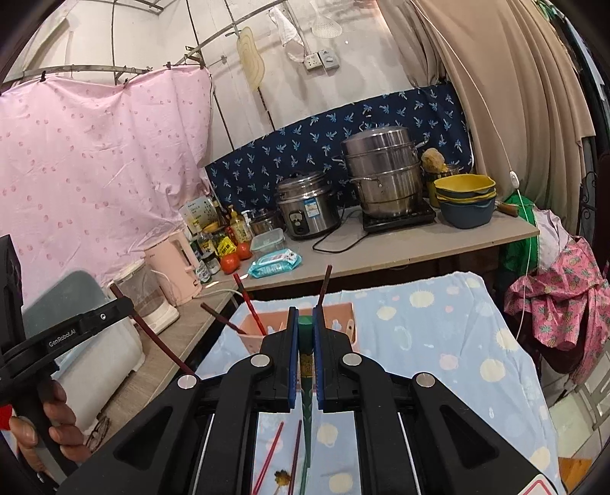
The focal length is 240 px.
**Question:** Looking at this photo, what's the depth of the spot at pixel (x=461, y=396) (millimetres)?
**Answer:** 259 millimetres

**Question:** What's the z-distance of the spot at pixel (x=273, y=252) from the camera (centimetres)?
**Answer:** 89.5 centimetres

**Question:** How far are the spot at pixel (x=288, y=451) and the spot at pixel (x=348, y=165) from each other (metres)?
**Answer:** 0.868 metres

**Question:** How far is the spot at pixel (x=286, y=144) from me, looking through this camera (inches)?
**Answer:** 43.9 inches

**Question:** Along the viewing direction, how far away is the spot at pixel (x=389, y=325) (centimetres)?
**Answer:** 46.6 centimetres

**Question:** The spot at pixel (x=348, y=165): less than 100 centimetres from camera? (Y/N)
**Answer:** Y

